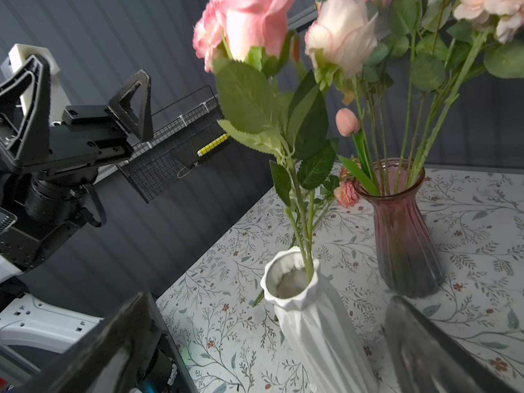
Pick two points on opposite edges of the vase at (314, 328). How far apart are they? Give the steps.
Physical span ≈ 7.3 cm
Opposite edges: (287, 342), (346, 313)
Apparent span = sqrt((346 - 287)^2 + (342 - 313)^2) = 66 px
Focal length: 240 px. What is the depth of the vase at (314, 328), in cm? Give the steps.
Depth = focal length * physical span / apparent span = 240 * 7.3 / 66 = 26.5 cm
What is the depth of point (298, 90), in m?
0.176
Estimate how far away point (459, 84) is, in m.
0.268
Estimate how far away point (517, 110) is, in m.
0.501
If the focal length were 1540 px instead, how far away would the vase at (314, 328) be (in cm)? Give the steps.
Depth = focal length * physical span / apparent span = 1540 * 7.3 / 66 = 170.3 cm
